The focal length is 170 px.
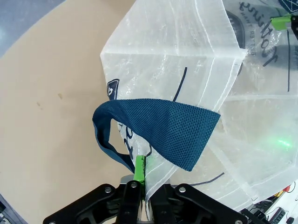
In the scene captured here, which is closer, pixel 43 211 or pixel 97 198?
pixel 97 198

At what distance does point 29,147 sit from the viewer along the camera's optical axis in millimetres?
330

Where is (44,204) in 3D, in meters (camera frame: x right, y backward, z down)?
(-0.294, -0.354, 0.230)

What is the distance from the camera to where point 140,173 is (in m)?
0.118

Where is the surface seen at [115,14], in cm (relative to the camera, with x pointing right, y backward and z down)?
(-8.3, -32.0, -24.0)

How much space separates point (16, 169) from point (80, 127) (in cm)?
22.9

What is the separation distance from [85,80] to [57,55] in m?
0.090

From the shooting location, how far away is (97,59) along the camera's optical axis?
1.097 feet

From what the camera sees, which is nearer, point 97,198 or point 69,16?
point 97,198

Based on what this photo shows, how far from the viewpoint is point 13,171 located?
0.326 meters

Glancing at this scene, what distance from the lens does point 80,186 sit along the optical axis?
368 millimetres

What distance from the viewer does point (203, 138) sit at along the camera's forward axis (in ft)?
0.352

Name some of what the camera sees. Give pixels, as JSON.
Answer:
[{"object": "navy strap", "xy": [163, 128]}]

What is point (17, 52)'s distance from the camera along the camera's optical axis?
28.8 centimetres

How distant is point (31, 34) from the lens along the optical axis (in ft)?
0.945

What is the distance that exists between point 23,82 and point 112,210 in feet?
1.225

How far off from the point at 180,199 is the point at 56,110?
339mm

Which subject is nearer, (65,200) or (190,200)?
(190,200)
